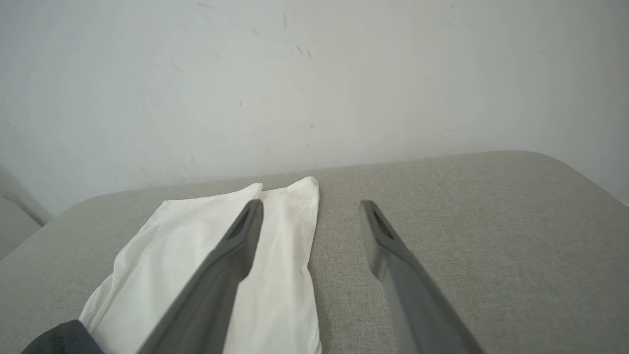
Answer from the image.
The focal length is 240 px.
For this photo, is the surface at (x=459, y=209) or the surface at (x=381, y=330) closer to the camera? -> The surface at (x=381, y=330).
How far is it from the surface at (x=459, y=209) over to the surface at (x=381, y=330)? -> About 7.4 in.
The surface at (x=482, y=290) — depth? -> About 8.8 in.
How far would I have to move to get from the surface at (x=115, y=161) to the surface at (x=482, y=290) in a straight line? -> About 35.8 in.
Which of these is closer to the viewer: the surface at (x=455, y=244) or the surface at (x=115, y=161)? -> The surface at (x=455, y=244).
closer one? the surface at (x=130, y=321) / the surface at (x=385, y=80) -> The surface at (x=130, y=321).
